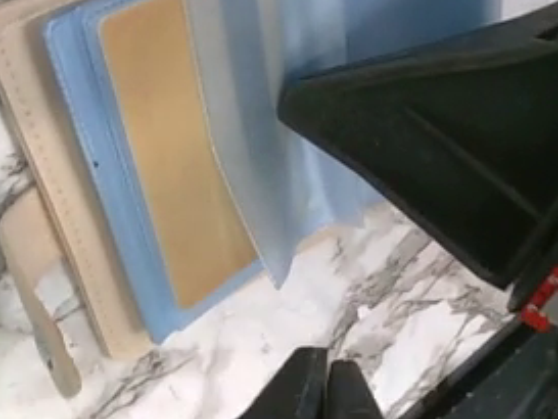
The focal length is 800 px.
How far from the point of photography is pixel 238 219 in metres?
0.24

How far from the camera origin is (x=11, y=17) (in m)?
0.18

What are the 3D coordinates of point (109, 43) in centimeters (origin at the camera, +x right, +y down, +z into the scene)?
(-3.8, -3.8, 19.1)

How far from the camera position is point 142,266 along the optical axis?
22.2 centimetres

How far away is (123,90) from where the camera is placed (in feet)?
0.65

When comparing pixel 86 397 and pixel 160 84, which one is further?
pixel 86 397

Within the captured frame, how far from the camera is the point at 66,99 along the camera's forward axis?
0.19 m

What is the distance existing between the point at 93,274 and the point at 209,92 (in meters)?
0.06

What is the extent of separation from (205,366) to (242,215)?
0.186 ft

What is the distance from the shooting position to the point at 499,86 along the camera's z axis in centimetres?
19.6

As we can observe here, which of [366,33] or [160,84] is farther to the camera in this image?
[366,33]

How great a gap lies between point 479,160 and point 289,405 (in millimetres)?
113

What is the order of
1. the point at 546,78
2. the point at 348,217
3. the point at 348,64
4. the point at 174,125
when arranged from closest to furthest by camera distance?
the point at 546,78, the point at 174,125, the point at 348,64, the point at 348,217

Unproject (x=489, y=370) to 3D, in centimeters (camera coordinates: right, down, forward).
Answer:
(10.5, 8.1, 38.8)

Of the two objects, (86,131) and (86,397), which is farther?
(86,397)

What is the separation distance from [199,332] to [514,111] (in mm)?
119

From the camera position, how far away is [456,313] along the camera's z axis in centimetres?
34.7

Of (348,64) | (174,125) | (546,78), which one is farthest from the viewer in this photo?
(348,64)

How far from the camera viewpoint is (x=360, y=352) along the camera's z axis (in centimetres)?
31.2

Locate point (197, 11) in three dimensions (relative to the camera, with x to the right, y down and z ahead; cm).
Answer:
(-2.0, -4.8, 20.5)

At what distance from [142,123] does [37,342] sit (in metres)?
0.06

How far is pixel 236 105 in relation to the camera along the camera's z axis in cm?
22.1

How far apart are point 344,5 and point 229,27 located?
3.8cm
